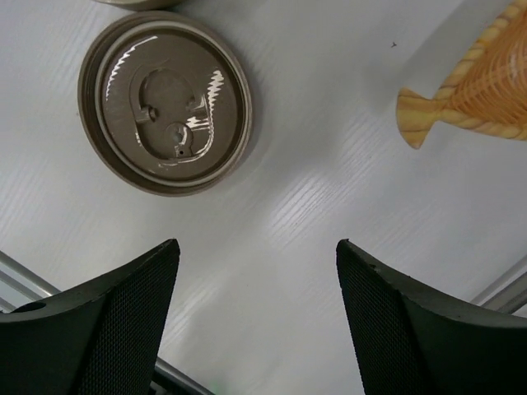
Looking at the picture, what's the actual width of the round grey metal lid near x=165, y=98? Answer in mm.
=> 113 millimeters wide.
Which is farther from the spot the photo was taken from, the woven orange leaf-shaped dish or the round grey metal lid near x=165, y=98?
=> The round grey metal lid is deeper.
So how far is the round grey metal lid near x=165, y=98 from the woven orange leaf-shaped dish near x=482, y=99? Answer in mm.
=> roughly 192 millimeters
